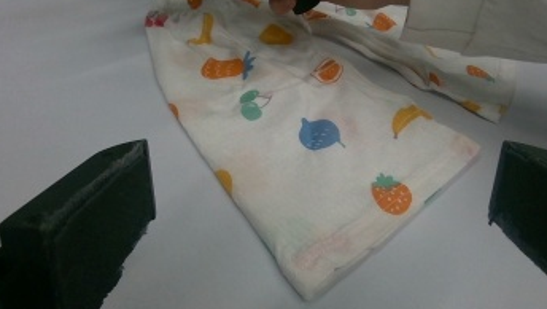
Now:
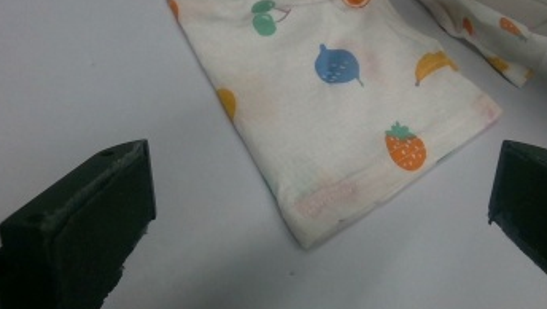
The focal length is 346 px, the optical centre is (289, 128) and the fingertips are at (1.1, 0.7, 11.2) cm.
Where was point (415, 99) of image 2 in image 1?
[395, 150]
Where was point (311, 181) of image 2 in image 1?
[305, 238]
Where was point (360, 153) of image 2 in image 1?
[349, 206]
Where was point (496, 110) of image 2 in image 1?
[475, 147]
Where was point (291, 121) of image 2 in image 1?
[283, 188]
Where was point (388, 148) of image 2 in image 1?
[375, 198]
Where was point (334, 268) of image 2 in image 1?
out of view
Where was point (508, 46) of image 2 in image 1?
[476, 89]
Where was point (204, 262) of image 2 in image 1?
out of view
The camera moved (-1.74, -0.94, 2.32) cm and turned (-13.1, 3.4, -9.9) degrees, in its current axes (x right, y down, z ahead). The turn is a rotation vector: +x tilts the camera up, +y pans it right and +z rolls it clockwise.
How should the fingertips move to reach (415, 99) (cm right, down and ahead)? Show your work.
Same point in image 1: (395, 150)
Lens distortion: small
Without the rotation = (395, 150) rotated by (13.1, -3.4, 9.9) degrees = (375, 87)
Disparity in x = 375 - 415 = -40 px
Pixels from centre = 375 - 289 = 86 px
Depth = (focal length * move right - pixels from centre * move ahead) / disparity = (346 * (-1.74) - 86 * 2.32) / (-40) = (-602.04 - 199.52) / (-40) = -801.56 / (-40) = 20.0 cm
Right of the camera = (x - centre x) * depth / focal length = (415 - 289) * 20.0 / 346 = 7.3 cm
Down from the camera = (y - centre y) * depth / focal length = (99 - 128) * 20.0 / 346 = -1.7 cm
Offset = (right, down, depth) - fingertips = (7.3, -1.7, 20.0) - (1.1, 0.7, 11.2) = (6.2, -2.4, 8.8) cm
Between the fingers? no
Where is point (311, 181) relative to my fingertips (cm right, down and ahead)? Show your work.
Same point in image 1: (305, 238)
Lens distortion: small
Without the rotation = (305, 238) rotated by (13.1, -3.4, 9.9) degrees = (273, 155)
Disparity in x = 273 - 311 = -38 px
Pixels from centre = 273 - 289 = -16 px
Depth = (focal length * move right - pixels from centre * move ahead) / disparity = (346 * (-1.74) - (-16) * 2.32) / (-38) = (-602.04 - (-37.12)) / (-38) = -564.92 / (-38) = 14.9 cm
Right of the camera = (x - centre x) * depth / focal length = (311 - 289) * 14.9 / 346 = 0.9 cm
Down from the camera = (y - centre y) * depth / focal length = (181 - 128) * 14.9 / 346 = 2.3 cm
Offset = (right, down, depth) - fingertips = (0.9, 2.3, 14.9) - (1.1, 0.7, 11.2) = (-0.2, 1.6, 3.7) cm
Between the fingers? no
